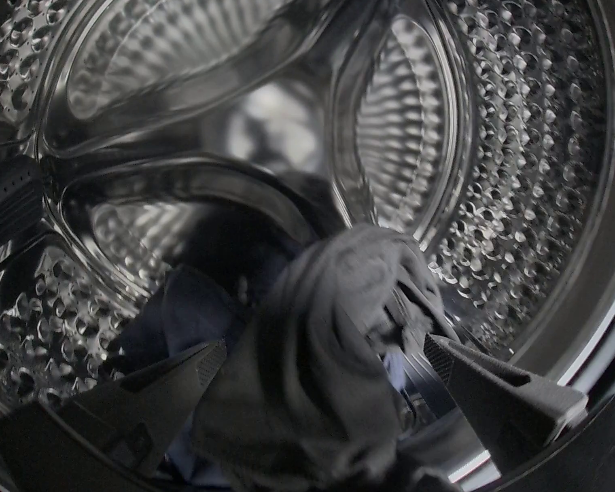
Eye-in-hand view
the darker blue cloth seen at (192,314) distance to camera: 5.4 inches
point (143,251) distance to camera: 7.5 inches
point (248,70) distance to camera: 5.3 inches
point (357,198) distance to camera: 8.2 inches
